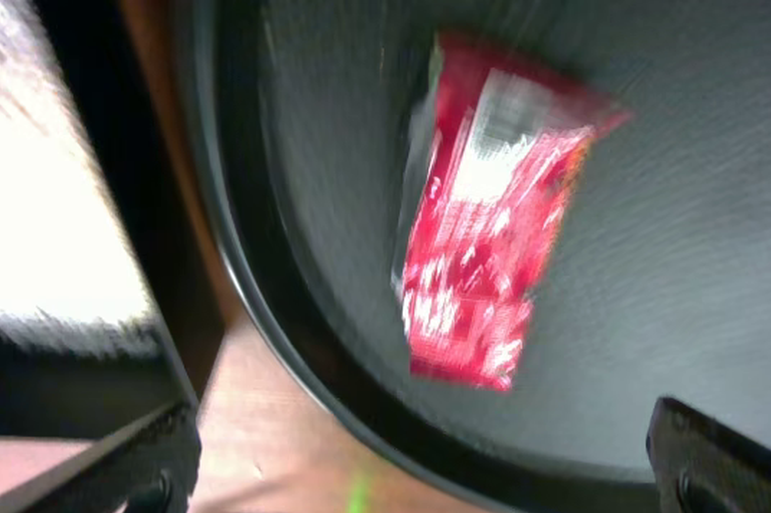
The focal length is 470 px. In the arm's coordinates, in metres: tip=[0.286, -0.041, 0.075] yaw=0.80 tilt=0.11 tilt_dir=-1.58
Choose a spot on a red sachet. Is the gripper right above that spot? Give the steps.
Red sachet: pixel (491, 216)
Going straight down, the gripper lands at: (442, 256)
Error right in the picture ~ 0.015 m
Error up in the picture ~ 0.016 m
Picture right, in the arm's axes = (cos(yaw), sin(yaw)) = (cos(0.80), sin(0.80)) = (0.697, 0.717)
Picture up, in the arm's axes = (-sin(yaw), cos(yaw)) = (-0.717, 0.697)
Move = error right * picture right + error up * picture up = 0.015 * (0.697, 0.717) + 0.016 * (-0.717, 0.697) = (-0.001, 0.022) m
New position = tip + move = (0.286, -0.041) + (-0.001, 0.022) = (0.285, -0.019) m
Length of the move = sqrt((-0.001)**2 + 0.022**2) = 0.022 m
Lined up (within 0.02 m)? 0.022 >= 0.02, so no
